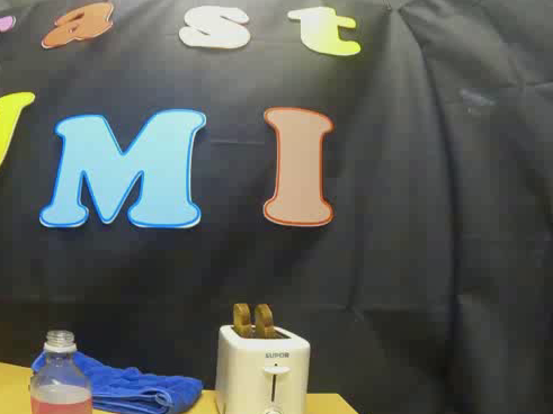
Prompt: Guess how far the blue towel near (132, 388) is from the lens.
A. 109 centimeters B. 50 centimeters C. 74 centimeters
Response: B. 50 centimeters

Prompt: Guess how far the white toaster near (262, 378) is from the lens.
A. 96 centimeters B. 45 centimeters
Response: B. 45 centimeters

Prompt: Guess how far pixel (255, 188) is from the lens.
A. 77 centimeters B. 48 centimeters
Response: A. 77 centimeters

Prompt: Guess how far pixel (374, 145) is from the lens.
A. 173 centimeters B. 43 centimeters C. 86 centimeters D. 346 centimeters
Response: C. 86 centimeters

